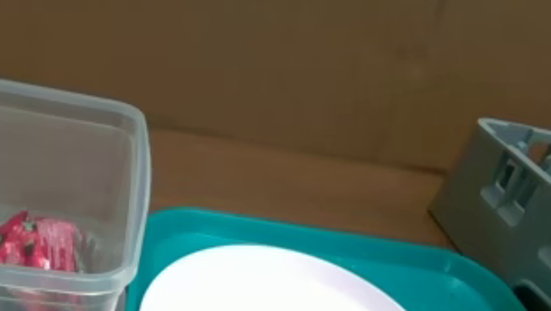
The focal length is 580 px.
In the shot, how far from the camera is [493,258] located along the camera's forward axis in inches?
19.64

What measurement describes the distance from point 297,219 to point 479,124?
0.196 m

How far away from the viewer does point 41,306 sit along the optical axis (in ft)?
0.679

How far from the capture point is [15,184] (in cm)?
36.7

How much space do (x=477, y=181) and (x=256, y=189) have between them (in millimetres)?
201

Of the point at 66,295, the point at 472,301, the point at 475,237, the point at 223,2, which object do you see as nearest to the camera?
the point at 66,295

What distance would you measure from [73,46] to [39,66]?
0.130 ft

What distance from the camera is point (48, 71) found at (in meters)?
0.565

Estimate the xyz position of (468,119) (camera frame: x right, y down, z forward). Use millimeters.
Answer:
(219, -39, 683)

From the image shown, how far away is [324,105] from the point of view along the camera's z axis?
638 millimetres

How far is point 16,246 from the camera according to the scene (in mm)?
317

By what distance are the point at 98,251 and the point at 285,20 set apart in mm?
327

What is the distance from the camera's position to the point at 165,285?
34.1 cm

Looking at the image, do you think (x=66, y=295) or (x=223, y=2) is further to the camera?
(x=223, y=2)

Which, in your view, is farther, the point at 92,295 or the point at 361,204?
the point at 361,204

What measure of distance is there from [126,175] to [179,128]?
29.9cm

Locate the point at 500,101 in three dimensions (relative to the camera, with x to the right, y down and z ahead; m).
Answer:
(0.252, -0.059, 0.680)

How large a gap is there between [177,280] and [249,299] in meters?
0.053

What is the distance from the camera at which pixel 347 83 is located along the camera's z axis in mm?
632

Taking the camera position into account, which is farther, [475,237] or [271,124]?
[271,124]

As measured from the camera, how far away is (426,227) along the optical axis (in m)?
0.570

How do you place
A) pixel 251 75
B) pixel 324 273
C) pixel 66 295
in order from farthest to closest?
pixel 251 75 → pixel 324 273 → pixel 66 295

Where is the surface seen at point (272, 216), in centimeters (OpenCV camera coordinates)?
(-0.3, 5.4, 50.4)
